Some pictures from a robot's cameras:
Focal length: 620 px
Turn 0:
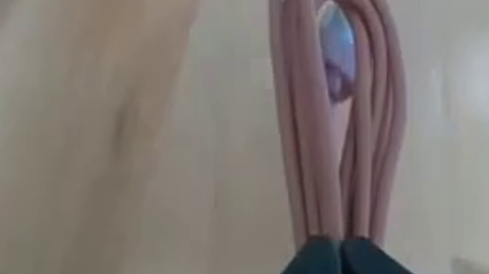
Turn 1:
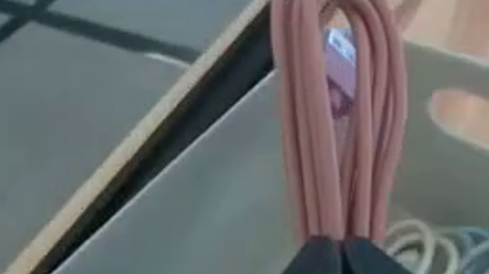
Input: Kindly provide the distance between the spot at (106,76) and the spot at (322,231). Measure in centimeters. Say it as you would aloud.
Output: One hundred seventy-nine centimetres.
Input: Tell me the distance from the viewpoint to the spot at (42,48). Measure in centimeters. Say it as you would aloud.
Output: One hundred ninety-nine centimetres.
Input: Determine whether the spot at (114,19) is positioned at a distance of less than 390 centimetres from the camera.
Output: Yes.
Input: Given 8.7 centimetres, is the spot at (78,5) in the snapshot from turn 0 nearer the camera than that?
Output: No.
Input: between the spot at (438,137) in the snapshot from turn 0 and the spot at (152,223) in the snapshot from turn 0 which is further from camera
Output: The spot at (438,137) in the snapshot from turn 0.
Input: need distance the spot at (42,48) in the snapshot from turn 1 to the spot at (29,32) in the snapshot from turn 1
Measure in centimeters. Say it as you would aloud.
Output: Eleven centimetres.
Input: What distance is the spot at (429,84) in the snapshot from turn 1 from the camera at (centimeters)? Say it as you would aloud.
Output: Twenty-one centimetres.
